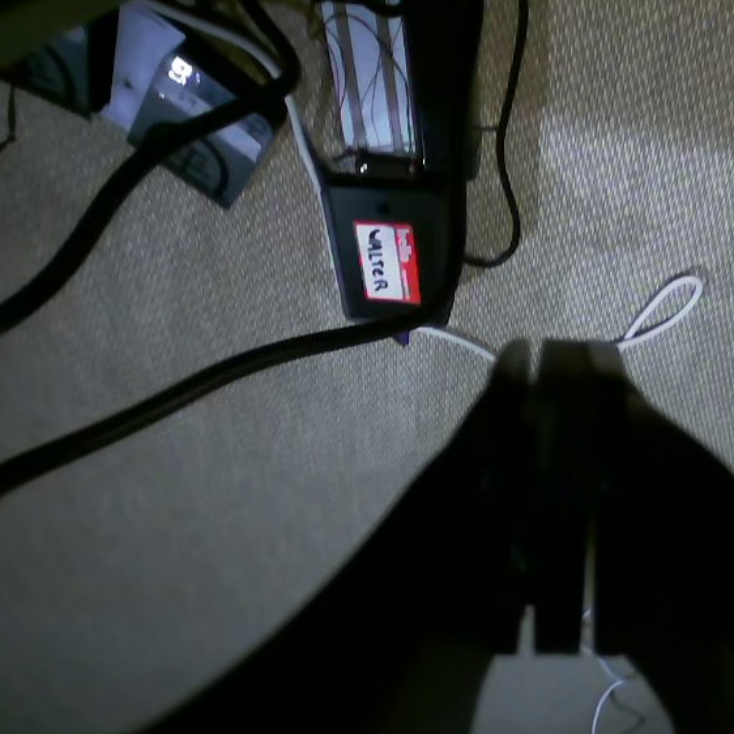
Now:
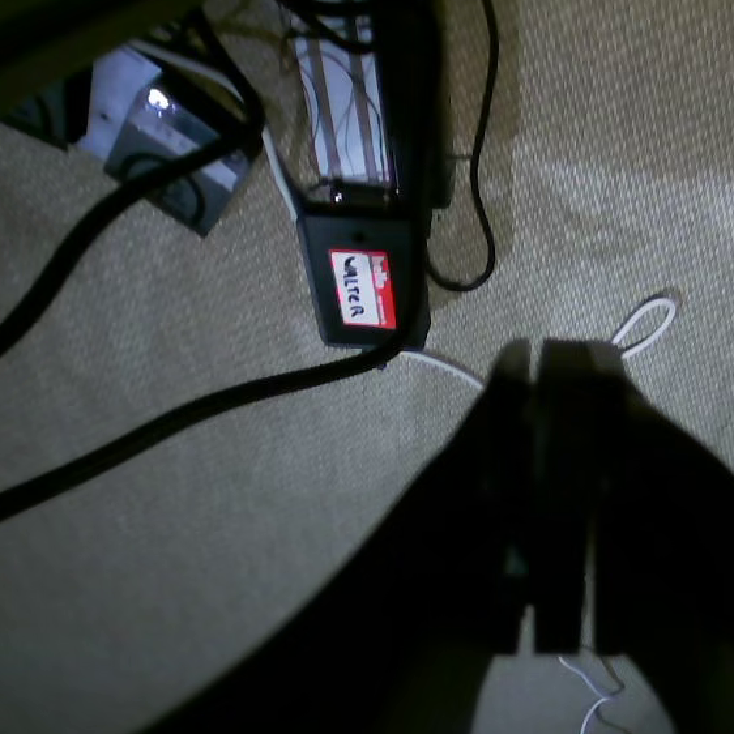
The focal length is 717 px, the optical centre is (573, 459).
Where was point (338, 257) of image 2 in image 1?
[363, 230]
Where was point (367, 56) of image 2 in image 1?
[395, 20]
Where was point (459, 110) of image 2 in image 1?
[486, 79]
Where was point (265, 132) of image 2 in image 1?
[289, 101]
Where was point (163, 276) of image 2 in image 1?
[185, 249]
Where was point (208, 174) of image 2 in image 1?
[230, 142]
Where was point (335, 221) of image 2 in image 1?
[360, 192]
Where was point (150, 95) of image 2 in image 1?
[174, 62]
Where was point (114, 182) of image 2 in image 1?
[133, 149]
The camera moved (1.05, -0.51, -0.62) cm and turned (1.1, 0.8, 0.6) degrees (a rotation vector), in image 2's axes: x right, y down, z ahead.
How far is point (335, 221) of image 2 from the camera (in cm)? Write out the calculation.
Match in image 1: (360, 192)
Lens distortion: small
Corrected for the turn = (360, 192) rotated by (-1.1, -0.8, -0.6) degrees = (348, 209)
Disparity in x = 348 - 335 = 13 px
Pixels from centre = 348 - 573 = -225 px
Depth = (focal length * move right - pixels from centre * move ahead) / disparity = (717 * 1.05 - (-225) * (-0.62)) / 13 = (752.85 - 139.5) / 13 = 613.35 / 13 = 47.2 cm
